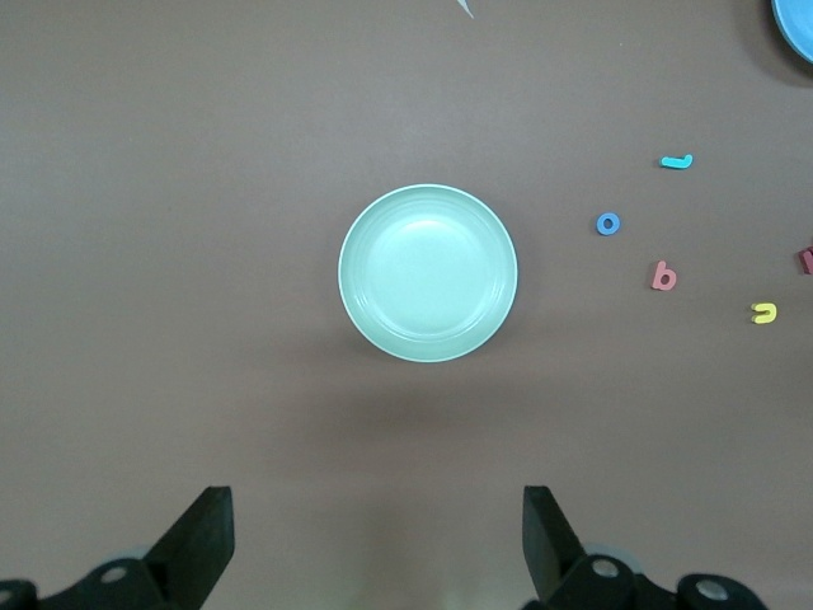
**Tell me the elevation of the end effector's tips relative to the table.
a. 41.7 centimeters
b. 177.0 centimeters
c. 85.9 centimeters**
a.

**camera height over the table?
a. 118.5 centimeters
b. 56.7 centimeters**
b.

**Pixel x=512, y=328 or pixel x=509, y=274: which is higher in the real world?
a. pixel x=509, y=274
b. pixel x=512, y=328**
a.

